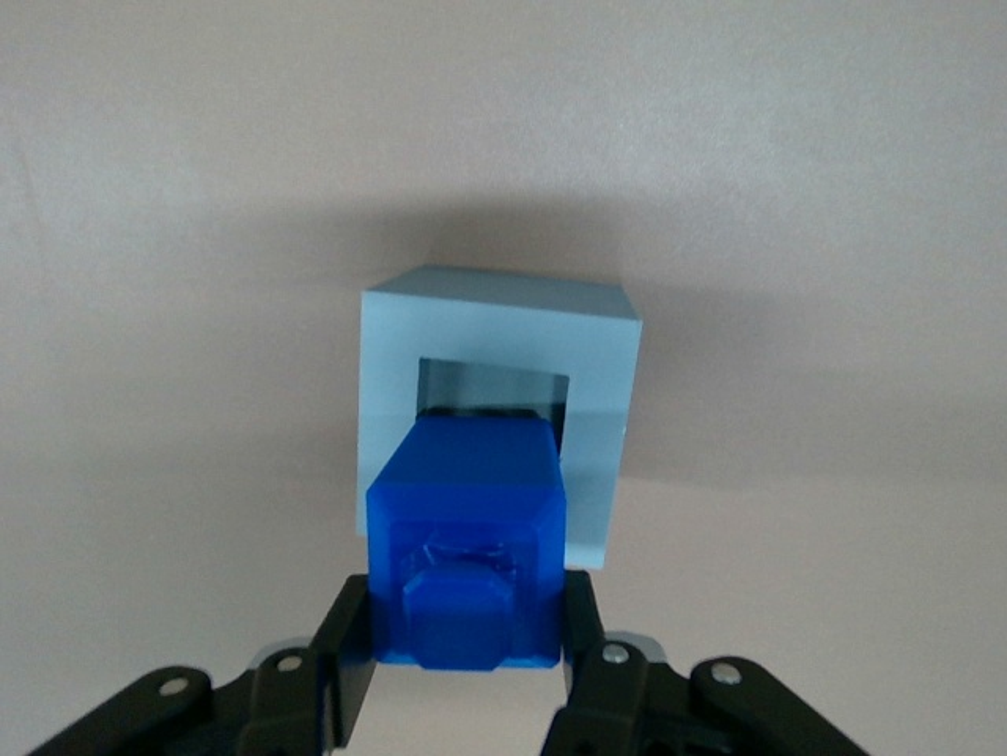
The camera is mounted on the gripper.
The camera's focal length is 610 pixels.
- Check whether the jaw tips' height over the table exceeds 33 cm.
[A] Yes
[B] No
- B
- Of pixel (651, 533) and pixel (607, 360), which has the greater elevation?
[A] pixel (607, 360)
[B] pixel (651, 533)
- A
